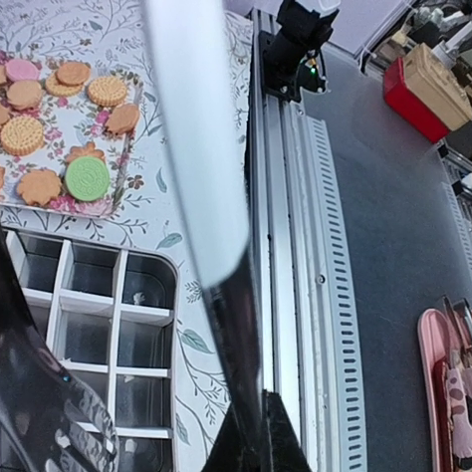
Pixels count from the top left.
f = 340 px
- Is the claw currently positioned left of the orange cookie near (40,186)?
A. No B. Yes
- A
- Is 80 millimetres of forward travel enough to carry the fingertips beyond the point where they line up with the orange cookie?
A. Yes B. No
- B
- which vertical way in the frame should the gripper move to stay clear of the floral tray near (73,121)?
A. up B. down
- B
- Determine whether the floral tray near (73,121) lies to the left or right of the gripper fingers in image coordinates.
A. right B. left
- B
